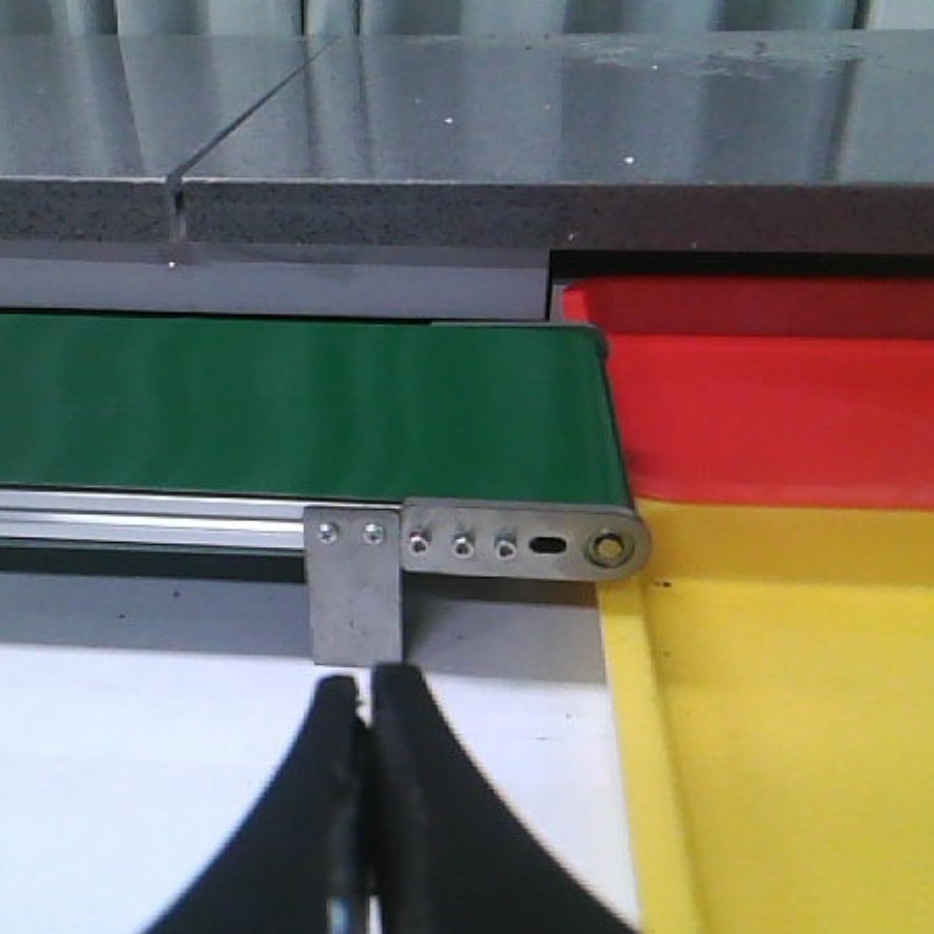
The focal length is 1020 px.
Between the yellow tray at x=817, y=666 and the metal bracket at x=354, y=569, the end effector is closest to the metal bracket.
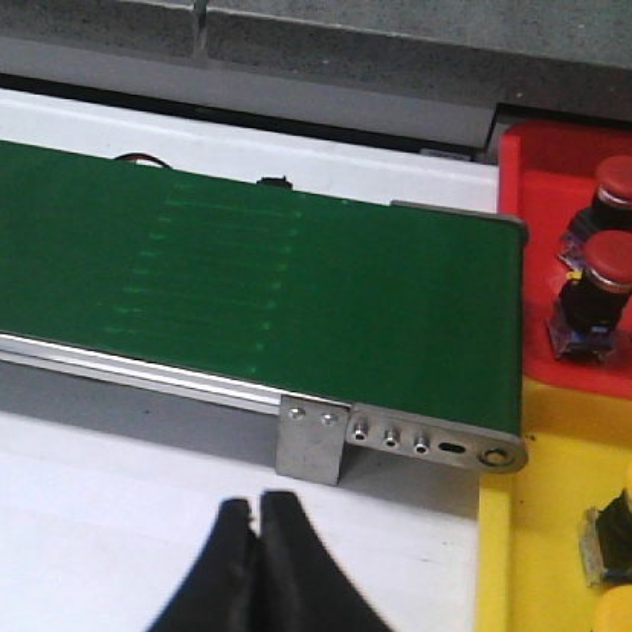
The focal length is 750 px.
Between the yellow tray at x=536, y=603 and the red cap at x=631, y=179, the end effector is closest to the yellow tray.
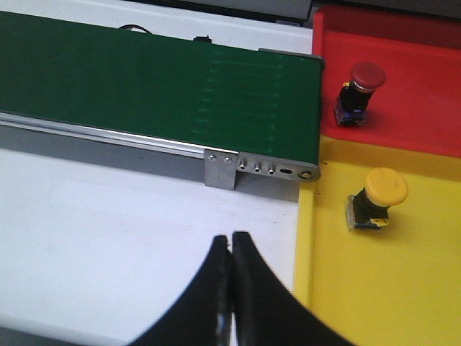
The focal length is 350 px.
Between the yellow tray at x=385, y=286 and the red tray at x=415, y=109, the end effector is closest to the yellow tray.
